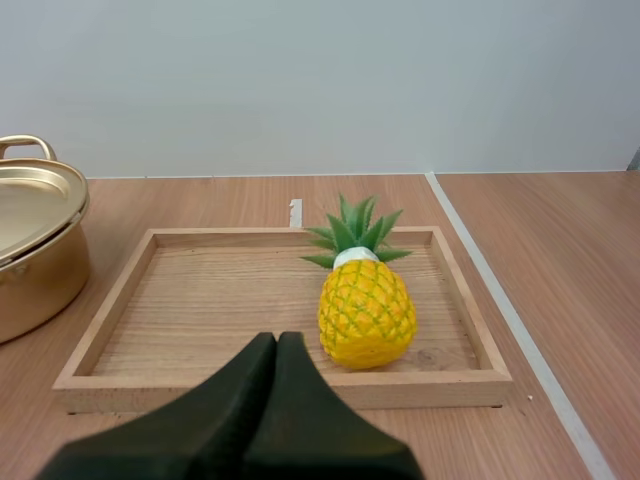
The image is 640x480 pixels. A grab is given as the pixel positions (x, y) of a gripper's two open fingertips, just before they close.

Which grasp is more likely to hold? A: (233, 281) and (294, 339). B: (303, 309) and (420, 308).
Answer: B

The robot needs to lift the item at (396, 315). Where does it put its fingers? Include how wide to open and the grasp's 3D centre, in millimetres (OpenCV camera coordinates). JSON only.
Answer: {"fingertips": [[300, 298], [422, 304]], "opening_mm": 79, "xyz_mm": [25, 38, 254]}

